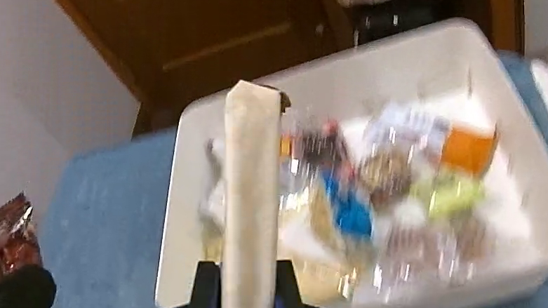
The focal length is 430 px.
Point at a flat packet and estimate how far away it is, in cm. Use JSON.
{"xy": [250, 240], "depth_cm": 9.8}
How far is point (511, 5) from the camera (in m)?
0.637
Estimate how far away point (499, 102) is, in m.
0.322
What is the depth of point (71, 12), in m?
1.400
